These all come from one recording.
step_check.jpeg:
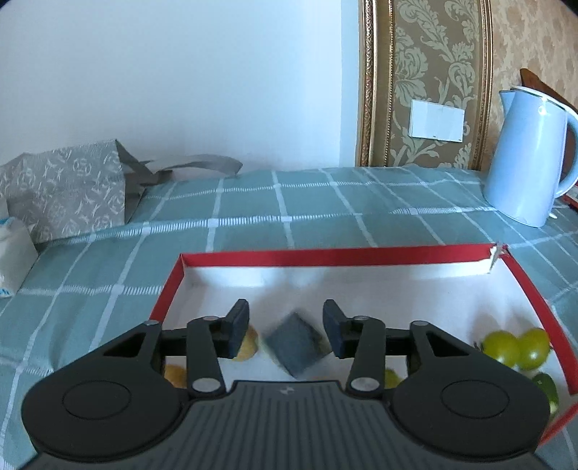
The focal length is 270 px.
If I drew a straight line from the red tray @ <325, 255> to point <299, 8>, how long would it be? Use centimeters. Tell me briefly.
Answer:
Close to 56.9 centimetres.
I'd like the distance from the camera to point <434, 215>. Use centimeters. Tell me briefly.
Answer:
Somewhere near 34.4 centimetres.
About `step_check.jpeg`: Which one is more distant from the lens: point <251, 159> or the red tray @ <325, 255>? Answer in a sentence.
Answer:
Point <251, 159>, it's more distant.
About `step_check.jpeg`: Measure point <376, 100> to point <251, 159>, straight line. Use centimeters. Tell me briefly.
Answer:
Around 31.6 centimetres.
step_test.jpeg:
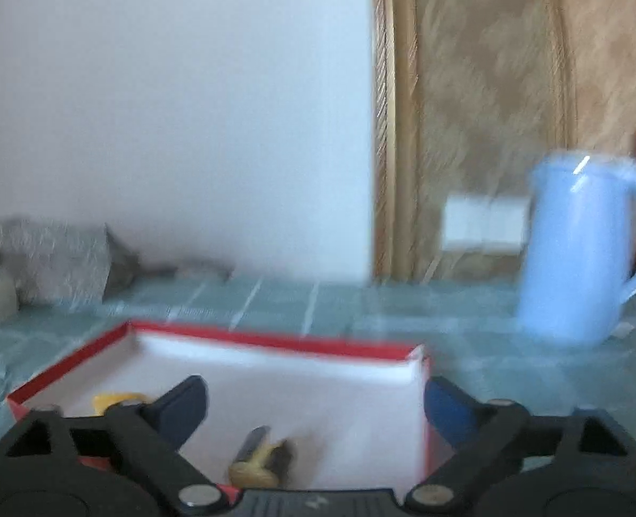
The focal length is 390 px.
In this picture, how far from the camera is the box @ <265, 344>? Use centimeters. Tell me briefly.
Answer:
Maybe 37.2 centimetres.
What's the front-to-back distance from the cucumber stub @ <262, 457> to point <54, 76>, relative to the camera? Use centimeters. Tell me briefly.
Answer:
Estimated 55.3 centimetres.
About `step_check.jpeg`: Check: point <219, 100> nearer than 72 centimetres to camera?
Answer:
Yep
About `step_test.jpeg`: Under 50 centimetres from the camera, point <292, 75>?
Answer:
Nope
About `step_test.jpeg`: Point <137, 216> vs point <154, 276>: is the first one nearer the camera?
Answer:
Nope
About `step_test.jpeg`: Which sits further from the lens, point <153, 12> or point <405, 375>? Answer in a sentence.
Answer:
I'd go with point <153, 12>.
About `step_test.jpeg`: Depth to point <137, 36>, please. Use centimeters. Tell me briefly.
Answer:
About 73.7 centimetres.
